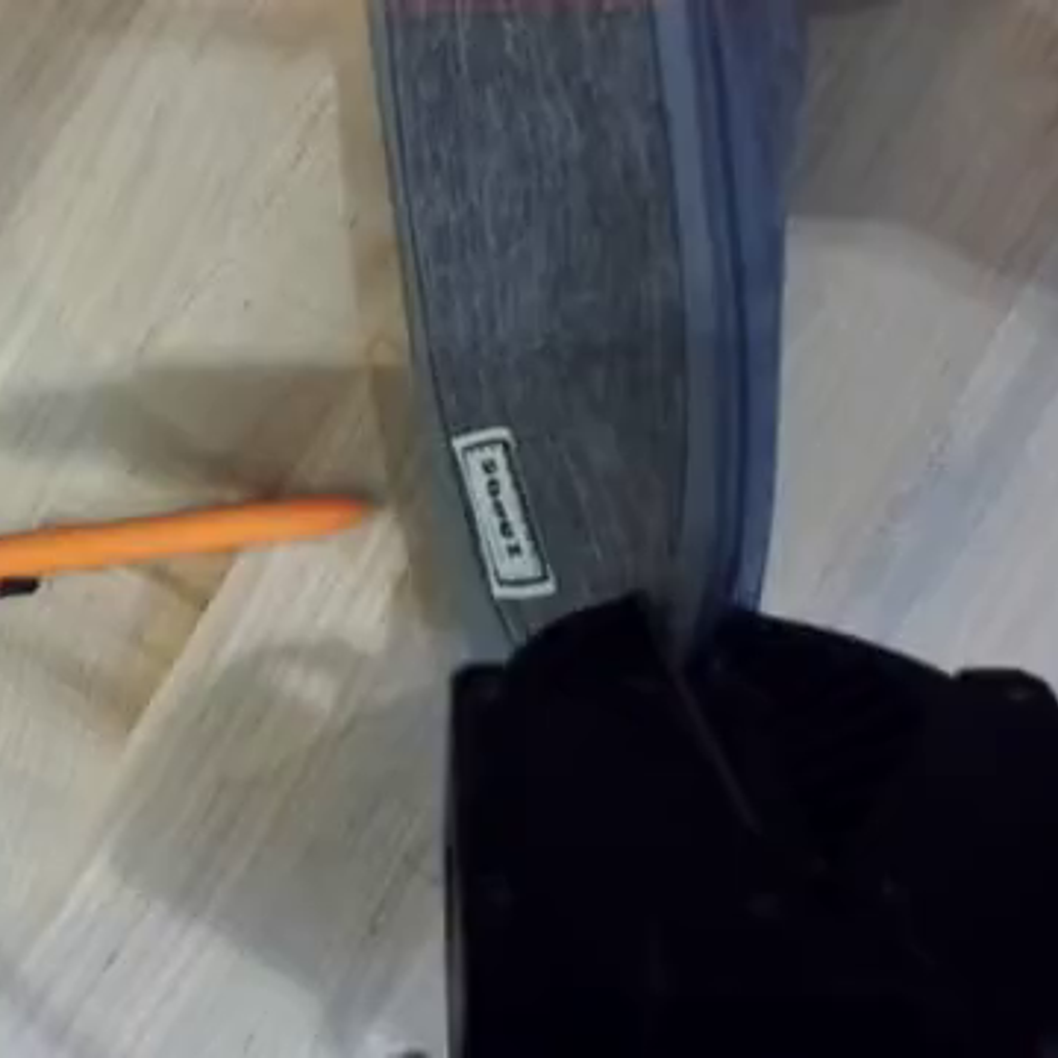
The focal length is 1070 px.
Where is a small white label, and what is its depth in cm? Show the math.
Position in the image: (486, 451)
Edges: (479, 430), (526, 597)
Apparent size = √((526 − 479)² + (597 − 430)²) = 173 px
Physical size ≈ 3.6 cm
Distance = focal length × physical size ÷ apparent size = 1070 × 3.6 ÷ 173 = 22.3 cm
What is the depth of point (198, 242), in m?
0.265
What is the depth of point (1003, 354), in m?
0.283
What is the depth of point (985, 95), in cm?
28.1
